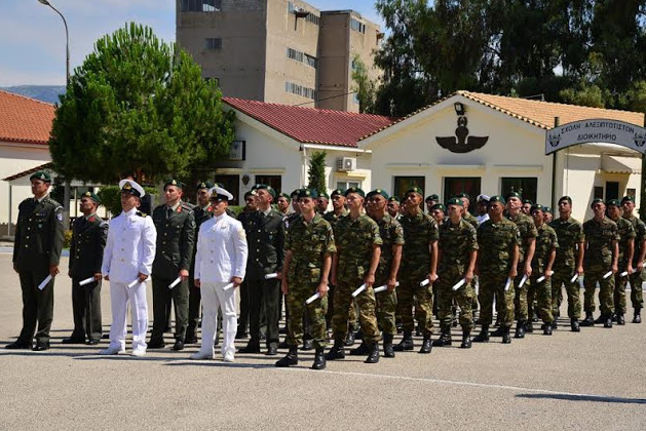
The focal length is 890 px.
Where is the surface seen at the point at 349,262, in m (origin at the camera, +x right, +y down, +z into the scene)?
(0.30, 0.52, 9.95)

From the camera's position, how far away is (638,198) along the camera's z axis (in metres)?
27.8

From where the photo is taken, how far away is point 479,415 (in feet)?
24.0

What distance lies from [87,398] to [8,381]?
116 cm

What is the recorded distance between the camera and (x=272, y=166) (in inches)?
1332

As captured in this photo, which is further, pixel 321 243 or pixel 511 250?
pixel 511 250

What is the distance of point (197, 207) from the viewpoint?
39.8 feet

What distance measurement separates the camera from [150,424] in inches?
265

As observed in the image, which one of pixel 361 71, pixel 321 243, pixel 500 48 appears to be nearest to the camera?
pixel 321 243

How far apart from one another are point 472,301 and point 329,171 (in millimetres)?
22604

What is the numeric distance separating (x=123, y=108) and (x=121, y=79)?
3.86 feet

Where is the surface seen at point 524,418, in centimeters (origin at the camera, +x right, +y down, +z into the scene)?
(163, 164, 723)

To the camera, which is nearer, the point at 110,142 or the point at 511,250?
the point at 511,250

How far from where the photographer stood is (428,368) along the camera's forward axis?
9.59 metres

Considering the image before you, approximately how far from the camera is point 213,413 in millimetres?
7167

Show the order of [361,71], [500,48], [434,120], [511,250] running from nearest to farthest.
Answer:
1. [511,250]
2. [434,120]
3. [500,48]
4. [361,71]

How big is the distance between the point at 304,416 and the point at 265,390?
3.52ft

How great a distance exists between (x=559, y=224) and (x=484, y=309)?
8.61ft

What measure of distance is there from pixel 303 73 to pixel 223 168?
3739 centimetres

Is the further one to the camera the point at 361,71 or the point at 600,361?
the point at 361,71

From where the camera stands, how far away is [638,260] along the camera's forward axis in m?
14.7

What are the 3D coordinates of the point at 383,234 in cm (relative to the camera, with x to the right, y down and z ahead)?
(71, 22, 1043)

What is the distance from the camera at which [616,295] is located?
14.3m
